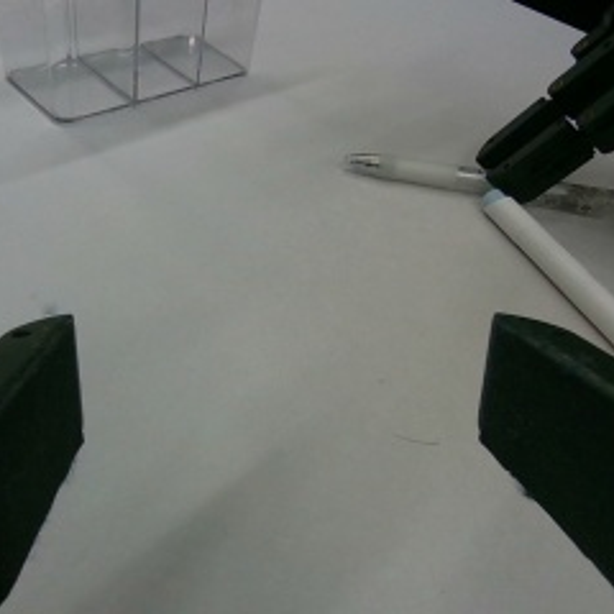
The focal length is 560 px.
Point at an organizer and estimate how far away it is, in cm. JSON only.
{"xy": [101, 55], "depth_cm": 25.2}
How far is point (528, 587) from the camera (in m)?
0.148
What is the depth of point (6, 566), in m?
0.069
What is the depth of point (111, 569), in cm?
13.6
